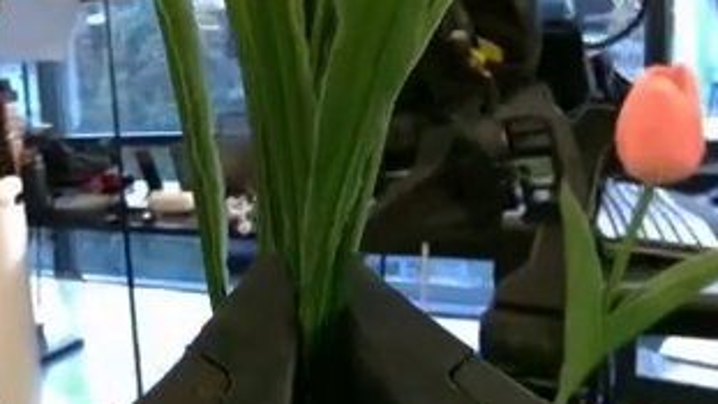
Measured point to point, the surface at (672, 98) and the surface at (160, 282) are 11.3 feet apart.
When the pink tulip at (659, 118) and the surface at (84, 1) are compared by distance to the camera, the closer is the pink tulip at (659, 118).
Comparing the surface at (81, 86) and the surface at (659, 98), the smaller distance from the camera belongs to the surface at (659, 98).
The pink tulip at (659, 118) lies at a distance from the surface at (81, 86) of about 12.5 feet.
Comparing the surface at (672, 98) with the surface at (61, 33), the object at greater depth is the surface at (61, 33).
